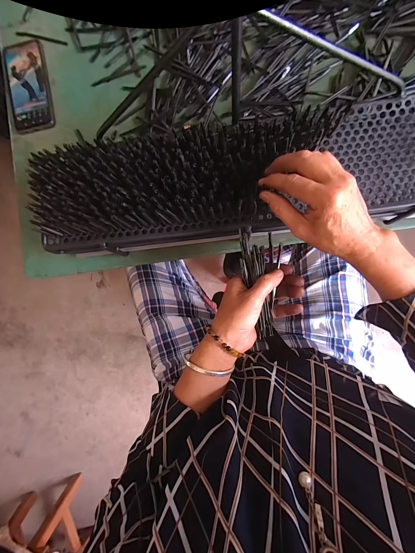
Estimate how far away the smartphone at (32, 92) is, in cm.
45.6
